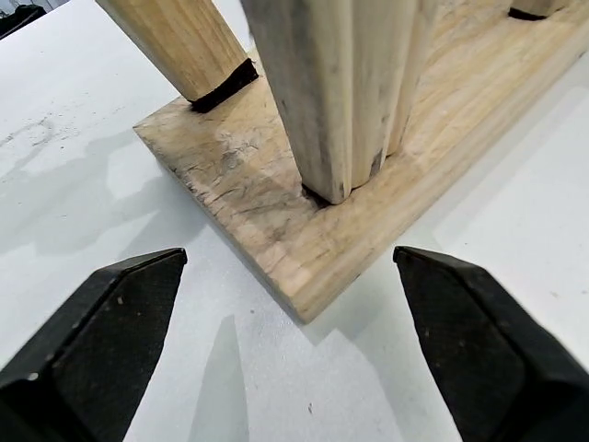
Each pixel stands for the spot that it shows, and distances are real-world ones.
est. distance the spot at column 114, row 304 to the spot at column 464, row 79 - 0.17 m
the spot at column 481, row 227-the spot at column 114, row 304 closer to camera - the spot at column 114, row 304
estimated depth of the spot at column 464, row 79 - 0.13 m
